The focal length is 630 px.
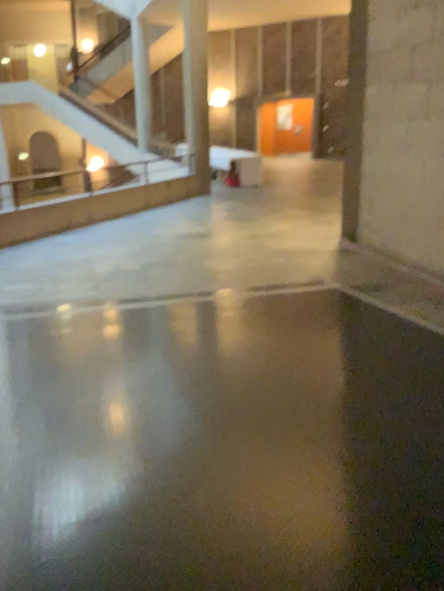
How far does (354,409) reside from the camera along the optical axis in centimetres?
343

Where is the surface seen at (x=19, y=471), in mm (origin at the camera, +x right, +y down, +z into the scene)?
(-941, 820, 2899)

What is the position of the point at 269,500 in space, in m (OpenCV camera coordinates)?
(0.19, 0.85, 2.60)

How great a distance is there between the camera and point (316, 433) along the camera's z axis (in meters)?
3.19

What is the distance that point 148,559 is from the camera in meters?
2.25

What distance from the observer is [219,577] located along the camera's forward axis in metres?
2.14

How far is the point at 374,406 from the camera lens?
11.3 ft

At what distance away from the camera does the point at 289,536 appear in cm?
236

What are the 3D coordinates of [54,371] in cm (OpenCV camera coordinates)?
(-112, 51, 420)

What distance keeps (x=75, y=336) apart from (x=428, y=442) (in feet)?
9.19

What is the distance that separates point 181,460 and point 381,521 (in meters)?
0.97

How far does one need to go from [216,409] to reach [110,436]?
62 cm

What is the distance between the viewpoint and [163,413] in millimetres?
3520

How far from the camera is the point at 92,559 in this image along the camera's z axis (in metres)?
2.25

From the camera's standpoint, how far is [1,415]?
140 inches
